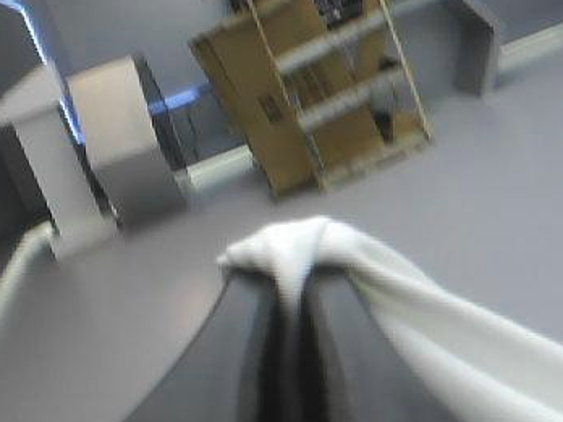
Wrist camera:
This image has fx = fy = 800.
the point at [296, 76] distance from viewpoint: 4.42m
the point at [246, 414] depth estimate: 0.08m
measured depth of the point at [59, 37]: 5.40m
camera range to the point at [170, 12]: 5.38m
